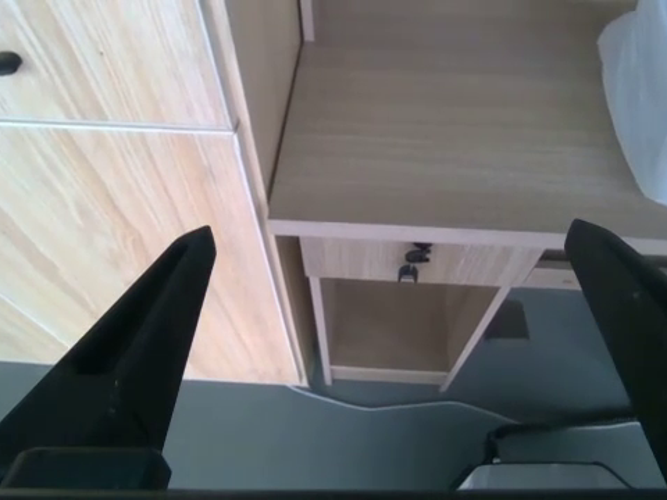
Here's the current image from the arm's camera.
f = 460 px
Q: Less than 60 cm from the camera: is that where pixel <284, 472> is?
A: no
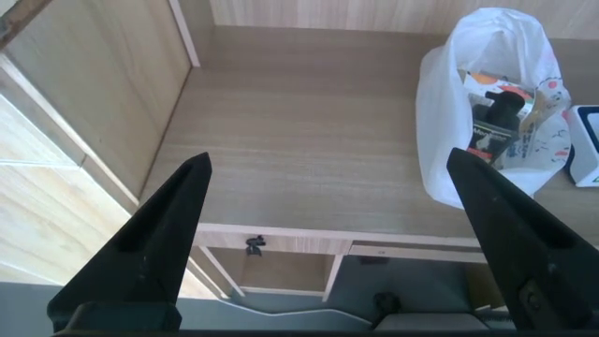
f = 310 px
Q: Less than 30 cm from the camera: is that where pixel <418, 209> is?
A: no
